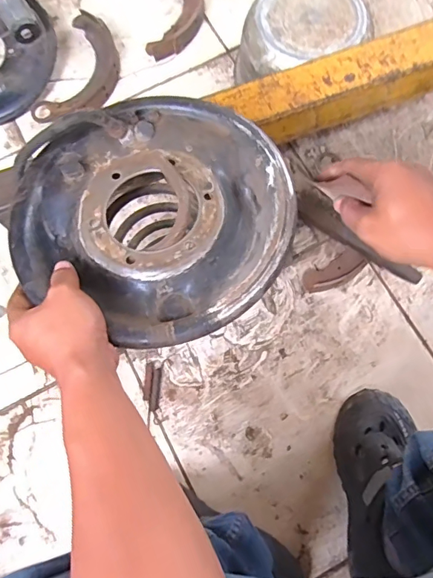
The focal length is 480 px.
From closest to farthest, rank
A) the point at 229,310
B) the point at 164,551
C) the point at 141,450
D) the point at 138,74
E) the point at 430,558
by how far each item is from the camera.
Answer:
the point at 164,551 → the point at 141,450 → the point at 229,310 → the point at 430,558 → the point at 138,74

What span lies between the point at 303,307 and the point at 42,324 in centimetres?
45.3

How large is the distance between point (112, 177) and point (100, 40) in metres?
0.517

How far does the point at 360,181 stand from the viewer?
389 millimetres

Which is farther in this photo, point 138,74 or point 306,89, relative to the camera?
point 138,74

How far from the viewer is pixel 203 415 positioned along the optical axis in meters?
0.702

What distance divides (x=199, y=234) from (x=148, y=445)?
0.654 feet

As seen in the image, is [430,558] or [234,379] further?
[234,379]

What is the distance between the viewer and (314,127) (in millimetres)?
691

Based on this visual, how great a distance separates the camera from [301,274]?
2.470 feet

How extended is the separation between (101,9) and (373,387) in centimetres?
82.6

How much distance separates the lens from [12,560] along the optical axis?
25.95 inches

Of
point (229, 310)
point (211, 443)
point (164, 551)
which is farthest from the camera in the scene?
point (211, 443)

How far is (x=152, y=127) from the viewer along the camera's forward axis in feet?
1.629

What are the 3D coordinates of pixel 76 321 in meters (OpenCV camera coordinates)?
(-0.109, 0.025, 0.370)

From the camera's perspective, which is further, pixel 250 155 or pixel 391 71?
pixel 391 71

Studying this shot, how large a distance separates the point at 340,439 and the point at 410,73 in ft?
1.686

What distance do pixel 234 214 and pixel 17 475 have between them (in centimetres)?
51.2

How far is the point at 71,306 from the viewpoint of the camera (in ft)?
1.236

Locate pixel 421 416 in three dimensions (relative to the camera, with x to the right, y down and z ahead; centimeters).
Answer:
(29.1, 18.1, 67.5)

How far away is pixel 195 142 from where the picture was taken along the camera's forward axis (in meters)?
0.489

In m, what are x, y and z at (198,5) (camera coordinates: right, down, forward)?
(-0.032, -0.511, 0.857)

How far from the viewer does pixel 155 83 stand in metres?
0.848
